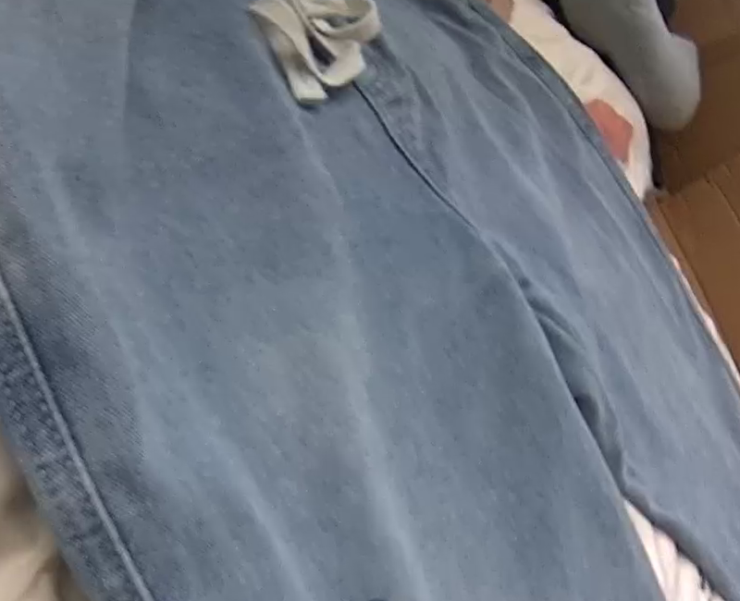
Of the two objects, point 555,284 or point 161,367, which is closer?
point 161,367

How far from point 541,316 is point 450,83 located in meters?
0.172

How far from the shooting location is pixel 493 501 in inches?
10.39

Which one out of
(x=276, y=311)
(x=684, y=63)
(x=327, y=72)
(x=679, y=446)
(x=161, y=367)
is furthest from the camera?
(x=684, y=63)

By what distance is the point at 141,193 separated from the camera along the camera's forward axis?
0.755ft

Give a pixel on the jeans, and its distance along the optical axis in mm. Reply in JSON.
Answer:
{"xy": [257, 324], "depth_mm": 233}

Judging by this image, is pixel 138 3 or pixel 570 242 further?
pixel 570 242

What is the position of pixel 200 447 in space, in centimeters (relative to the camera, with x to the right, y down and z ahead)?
(-4.8, 4.1, 18.5)

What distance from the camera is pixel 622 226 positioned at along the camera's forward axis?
1.698ft

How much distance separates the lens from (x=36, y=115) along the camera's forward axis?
7.06 inches

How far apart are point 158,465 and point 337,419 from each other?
0.080 metres

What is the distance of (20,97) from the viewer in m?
0.177

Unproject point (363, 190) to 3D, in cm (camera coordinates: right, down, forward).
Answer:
(-0.2, -5.1, 31.1)

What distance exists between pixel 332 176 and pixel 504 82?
0.791ft

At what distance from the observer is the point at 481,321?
30.8 centimetres

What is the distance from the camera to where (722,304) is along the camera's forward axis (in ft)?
2.532

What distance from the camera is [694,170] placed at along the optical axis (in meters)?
0.800

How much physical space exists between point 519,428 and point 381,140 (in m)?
0.153
